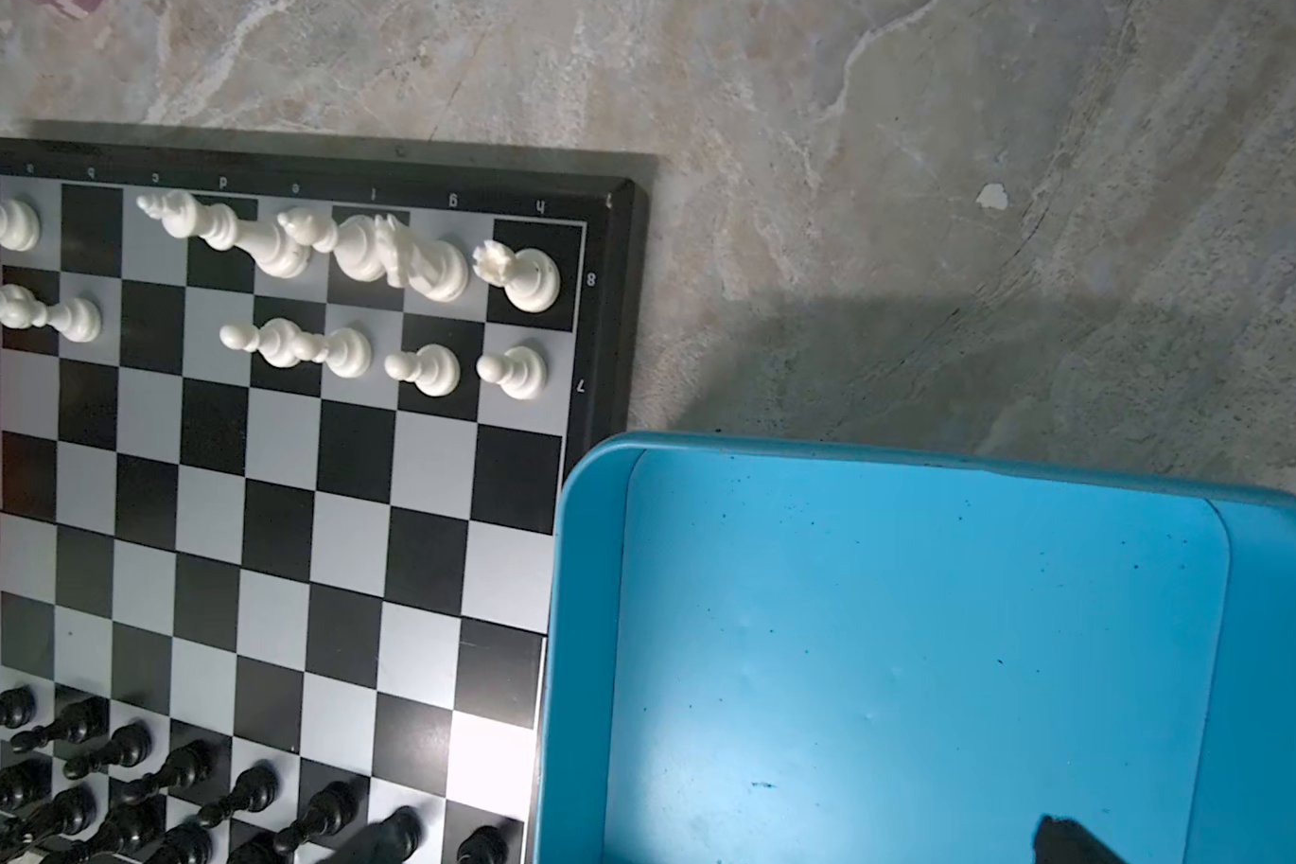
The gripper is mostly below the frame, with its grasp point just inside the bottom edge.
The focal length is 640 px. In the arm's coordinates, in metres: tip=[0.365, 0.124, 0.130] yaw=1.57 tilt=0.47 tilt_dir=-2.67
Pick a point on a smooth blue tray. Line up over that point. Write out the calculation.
Smooth blue tray: at (881, 653)
Spot straight below the gripper: (789, 633)
Offset right in the picture ≈ 0.029 m
Offset up in the picture ≈ -0.004 m
Picture right, in the arm's axes = (cos(yaw), sin(yaw)) = (cos(1.57), sin(1.57)) = (0.001, 1.000)
Picture up, in the arm's axes = (-sin(yaw), cos(yaw)) = (-1.000, 0.001)
Move = offset right × picture right + offset up × picture up = 0.029 × (0.001, 1.000) + (-0.004) × (-1.000, 0.001) = (0.004, 0.029) m
New position = tip + move = (0.365, 0.124) + (0.004, 0.029) = (0.369, 0.153) m
Length of the move = √(0.004² + 0.029²) = 0.029 m
Lined up to begin with (within 0.02 m)? 0.029 ≥ 0.02, so no
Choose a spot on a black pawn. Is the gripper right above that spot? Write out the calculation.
Black pawn: at (10, 712)
Spot straight below the gripper: (789, 633)
Offset right in the picture ≈ -0.323 m
Offset up in the picture ≈ -0.044 m
Picture right, in the arm's axes = (cos(yaw), sin(yaw)) = (cos(1.57), sin(1.57)) = (0.001, 1.000)
Picture up, in the arm's axes = (-sin(yaw), cos(yaw)) = (-1.000, 0.001)
Move = offset right × picture right + offset up × picture up = -0.323 × (0.001, 1.000) + (-0.044) × (-1.000, 0.001) = (0.044, -0.323) m
New position = tip + move = (0.365, 0.124) + (0.044, -0.323) = (0.409, -0.199) m
Length of the move = √(0.044² + (-0.323)²) = 0.326 m
Lined up (within 0.02 m)? 0.326 ≥ 0.02, so no
